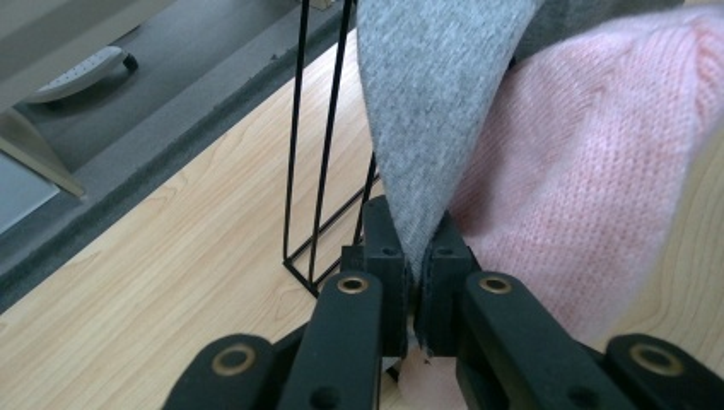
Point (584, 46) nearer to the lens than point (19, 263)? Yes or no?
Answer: yes
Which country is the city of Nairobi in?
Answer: Nairobi is in Kenya.
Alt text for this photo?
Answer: A black gripper pinches grey fabric beside a pink knitted item and a black wire frame above a wood-grain surface.
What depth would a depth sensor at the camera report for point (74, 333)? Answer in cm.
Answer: 28.5 cm
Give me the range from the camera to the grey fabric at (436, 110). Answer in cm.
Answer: 7.8 cm
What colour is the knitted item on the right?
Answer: Light pink
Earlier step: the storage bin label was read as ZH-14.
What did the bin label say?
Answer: ZH-14
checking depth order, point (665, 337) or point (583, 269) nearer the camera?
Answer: point (583, 269)
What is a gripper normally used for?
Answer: It is used to grasp and hold things so they can be moved.
